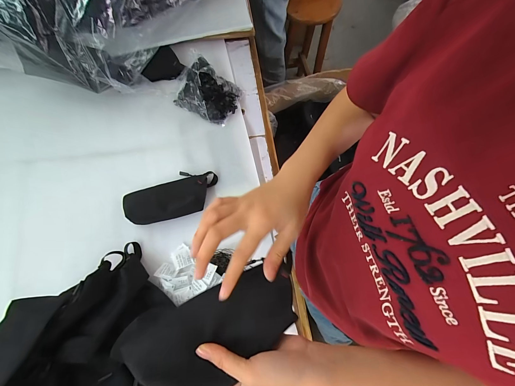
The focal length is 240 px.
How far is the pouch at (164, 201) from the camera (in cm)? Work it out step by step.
Edges: (123, 209), (218, 179)
True size: about 22.6 cm
Size in the image = sqrt((218 - 123)^2 + (209 - 179)^2) = 100 px
Distance from the camera = focal length * true size / size in the image = 240 * 22.6 / 100 = 54.2 cm
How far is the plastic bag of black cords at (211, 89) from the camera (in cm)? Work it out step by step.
Edges: (184, 69), (234, 113)
True size: about 16.9 cm
Size in the image = sqrt((234 - 184)^2 + (113 - 69)^2) = 67 px
Distance from the camera = focal length * true size / size in the image = 240 * 16.9 / 67 = 60.5 cm
